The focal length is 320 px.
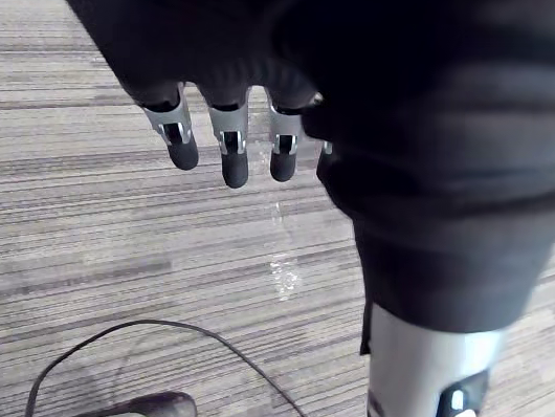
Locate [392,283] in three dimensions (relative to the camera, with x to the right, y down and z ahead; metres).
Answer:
(0.030, 0.020, 0.082)

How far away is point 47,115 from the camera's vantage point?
0.61 metres

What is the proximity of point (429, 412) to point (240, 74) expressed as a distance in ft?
0.40

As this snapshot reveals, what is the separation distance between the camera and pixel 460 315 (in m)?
0.08

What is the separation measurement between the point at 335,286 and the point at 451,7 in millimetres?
646

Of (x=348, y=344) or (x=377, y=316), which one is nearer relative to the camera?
(x=377, y=316)

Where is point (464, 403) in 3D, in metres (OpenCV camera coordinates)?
(0.059, 0.062, 0.098)

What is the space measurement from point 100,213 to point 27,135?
0.20 metres

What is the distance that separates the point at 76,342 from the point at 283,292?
0.37 m

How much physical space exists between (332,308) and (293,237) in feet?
0.55

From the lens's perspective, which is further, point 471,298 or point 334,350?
point 334,350

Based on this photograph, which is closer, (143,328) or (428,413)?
(428,413)

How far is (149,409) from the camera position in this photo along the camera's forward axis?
0.41 metres

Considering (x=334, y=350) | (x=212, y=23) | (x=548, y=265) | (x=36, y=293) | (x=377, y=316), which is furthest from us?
(x=548, y=265)

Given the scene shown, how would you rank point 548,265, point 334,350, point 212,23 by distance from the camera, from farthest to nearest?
point 548,265
point 334,350
point 212,23

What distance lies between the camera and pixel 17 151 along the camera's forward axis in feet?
1.89

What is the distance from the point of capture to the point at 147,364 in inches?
21.02

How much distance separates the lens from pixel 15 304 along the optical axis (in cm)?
51.0

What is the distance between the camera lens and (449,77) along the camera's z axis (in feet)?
0.17

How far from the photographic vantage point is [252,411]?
1.818ft

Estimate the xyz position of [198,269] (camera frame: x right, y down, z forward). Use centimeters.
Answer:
(-15.2, 11.9, 59.7)

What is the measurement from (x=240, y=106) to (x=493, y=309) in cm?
11.8

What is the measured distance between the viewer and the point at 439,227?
0.06 meters
